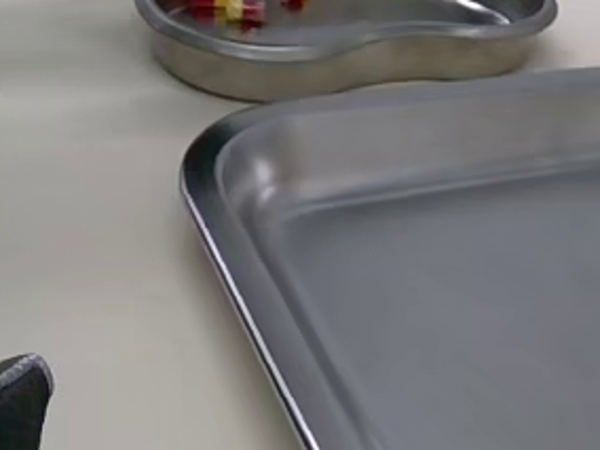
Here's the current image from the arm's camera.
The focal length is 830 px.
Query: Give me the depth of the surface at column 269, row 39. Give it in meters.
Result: The distance between the lens and the surface at column 269, row 39 is 0.364 meters.
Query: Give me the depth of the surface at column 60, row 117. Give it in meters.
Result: The distance between the lens and the surface at column 60, row 117 is 0.300 meters.
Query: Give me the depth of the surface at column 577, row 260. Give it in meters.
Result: The distance between the lens and the surface at column 577, row 260 is 0.255 meters.
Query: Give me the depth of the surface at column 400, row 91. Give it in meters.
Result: The distance between the lens and the surface at column 400, row 91 is 0.278 meters.
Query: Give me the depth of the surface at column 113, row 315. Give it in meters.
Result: The distance between the lens and the surface at column 113, row 315 is 0.219 meters.
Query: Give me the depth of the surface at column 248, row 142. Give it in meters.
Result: The distance between the lens and the surface at column 248, row 142 is 0.249 meters.
